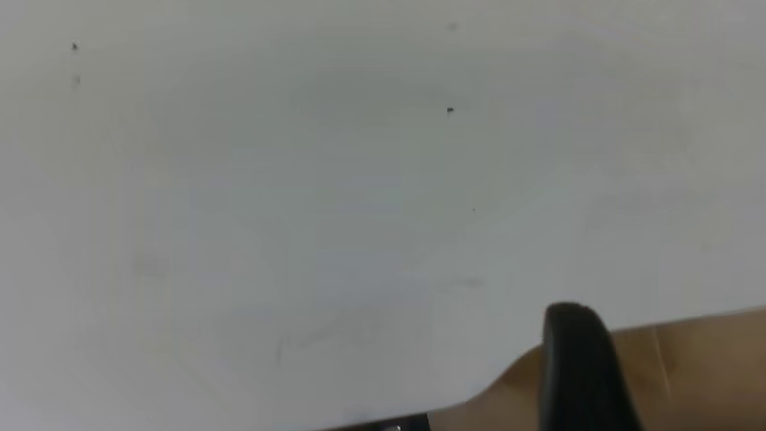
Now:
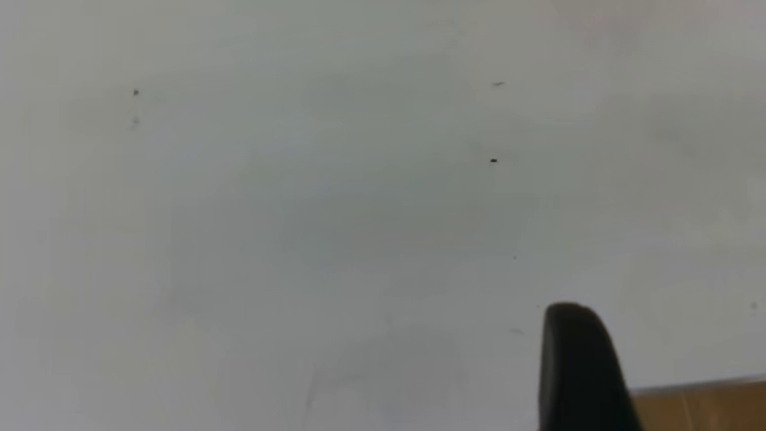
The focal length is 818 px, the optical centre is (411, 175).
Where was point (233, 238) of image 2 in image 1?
[194, 199]
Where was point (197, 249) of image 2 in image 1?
[158, 212]
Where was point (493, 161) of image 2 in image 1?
[450, 110]
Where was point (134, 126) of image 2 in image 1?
[80, 83]
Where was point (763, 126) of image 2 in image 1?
[721, 60]
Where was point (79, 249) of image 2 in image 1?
[37, 217]
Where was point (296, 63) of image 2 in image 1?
[245, 8]
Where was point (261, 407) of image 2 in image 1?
[234, 366]
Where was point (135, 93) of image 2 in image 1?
[76, 46]
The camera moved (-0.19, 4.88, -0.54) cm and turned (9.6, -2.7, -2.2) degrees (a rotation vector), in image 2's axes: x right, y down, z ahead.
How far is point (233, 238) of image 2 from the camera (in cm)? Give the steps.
Match in image 1: (194, 199)
Lens distortion: small
Without the rotation = (194, 199) rotated by (-9.6, 2.7, 2.2) degrees = (228, 329)
Shift in y = 329 - 238 = 91 px
Pixels from centre = 329 - 175 = 154 px
Depth = (focal length × move down - pixels from centre × move ahead) / shift = (818 × 4.88 - 154 × (-0.54)) / 91 = (3991.84 - (-83.16)) / 91 = 4075 / 91 = 44.8 cm
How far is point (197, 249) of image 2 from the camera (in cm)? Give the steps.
Match in image 1: (158, 212)
Lens distortion: small
Without the rotation = (158, 212) rotated by (-9.6, 2.7, 2.2) degrees = (191, 341)
Shift in y = 341 - 249 = 92 px
Pixels from centre = 341 - 175 = 166 px
Depth = (focal length × move down - pixels from centre × move ahead) / shift = (818 × 4.88 - 166 × (-0.54)) / 92 = (3991.84 - (-89.64)) / 92 = 4081.48 / 92 = 44.4 cm
